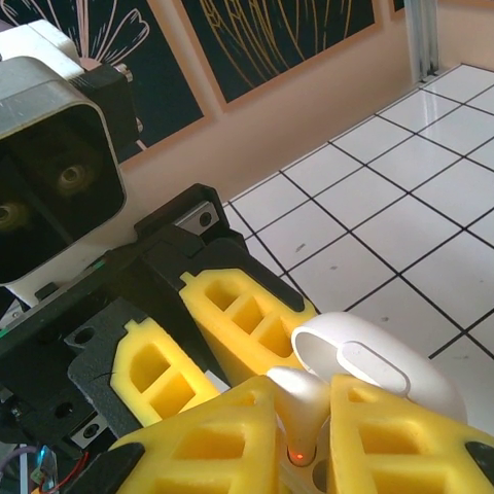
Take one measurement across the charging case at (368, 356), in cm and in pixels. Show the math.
True span ≈ 3.8 cm
Opposite edges: (292, 334), (450, 381)
Span in the image = √((450 − 292)² + (381 − 334)²) = 165 px
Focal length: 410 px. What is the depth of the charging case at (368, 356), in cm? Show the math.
Depth = focal length × true span ÷ span in the image = 410 × 3.8 ÷ 165 = 9.4 cm
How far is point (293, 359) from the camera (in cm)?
11.2
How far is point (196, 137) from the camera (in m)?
0.663
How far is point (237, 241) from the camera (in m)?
0.174
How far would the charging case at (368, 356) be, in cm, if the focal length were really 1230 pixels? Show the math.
Depth = focal length × true span ÷ span in the image = 1230 × 3.8 ÷ 165 = 28.3 cm
